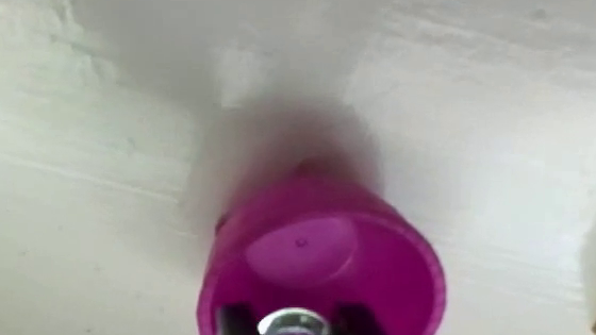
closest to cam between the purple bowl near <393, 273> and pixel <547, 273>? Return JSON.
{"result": "purple bowl near <393, 273>"}
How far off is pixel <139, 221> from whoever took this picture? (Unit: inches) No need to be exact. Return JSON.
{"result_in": 8}
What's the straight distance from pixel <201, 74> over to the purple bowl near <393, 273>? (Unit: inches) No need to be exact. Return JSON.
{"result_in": 3}
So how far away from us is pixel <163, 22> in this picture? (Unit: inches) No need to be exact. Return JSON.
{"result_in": 7}
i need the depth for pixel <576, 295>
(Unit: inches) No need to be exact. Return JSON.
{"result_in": 10}
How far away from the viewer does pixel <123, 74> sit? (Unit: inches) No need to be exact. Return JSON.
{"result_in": 7}
